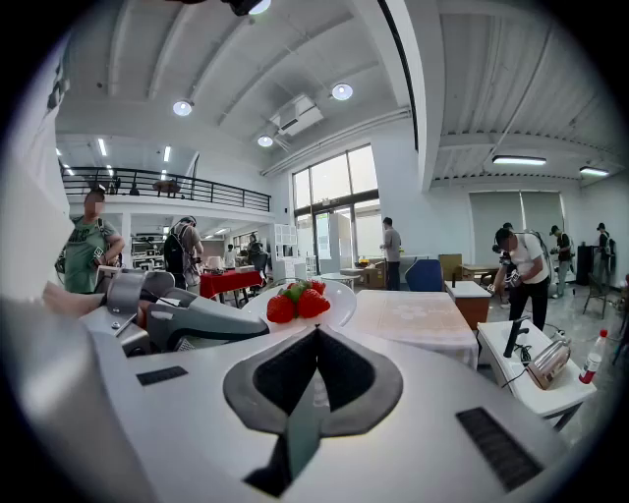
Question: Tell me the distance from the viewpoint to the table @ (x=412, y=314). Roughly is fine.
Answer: about 0.6 m

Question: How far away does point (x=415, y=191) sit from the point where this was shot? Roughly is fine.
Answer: about 3.4 m

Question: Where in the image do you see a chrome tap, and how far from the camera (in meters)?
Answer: no chrome tap in view

